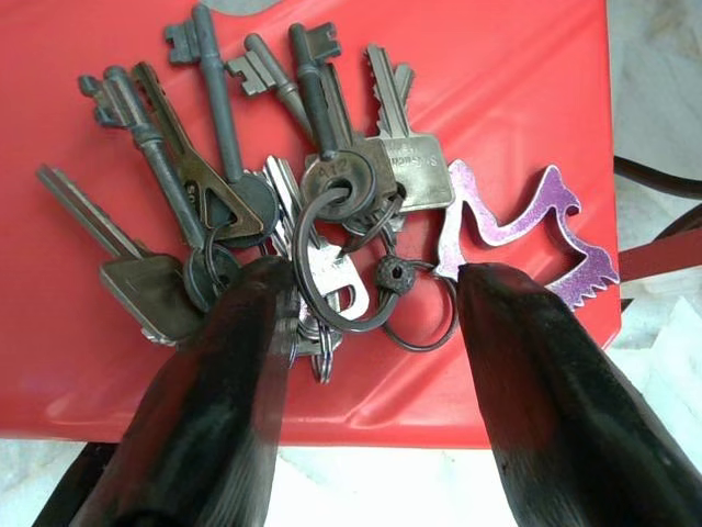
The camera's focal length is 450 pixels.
(1) How far away does the point at (544,53) sit from the point where this was shot?
Solution: 14.2 cm
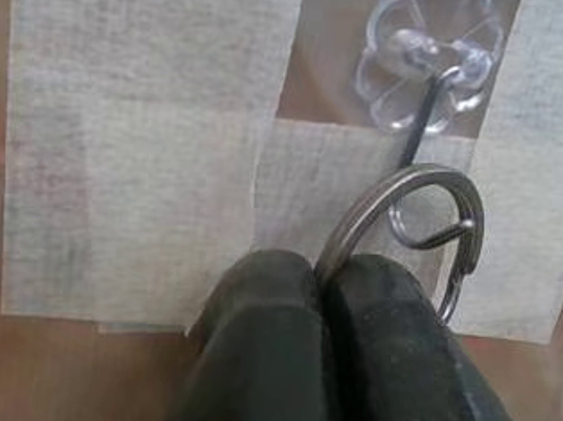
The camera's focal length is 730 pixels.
(2) How far away does the point at (52,29) sit from the point where this was shot?
Solution: 8.3 cm
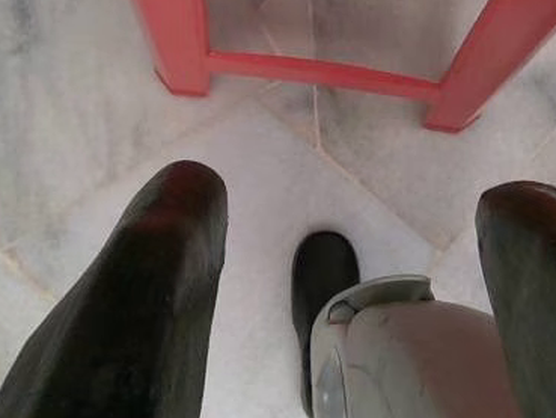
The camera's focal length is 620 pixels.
(3) How far away does the point at (163,199) sit from the point where this was shot?
Solution: 8.5 cm
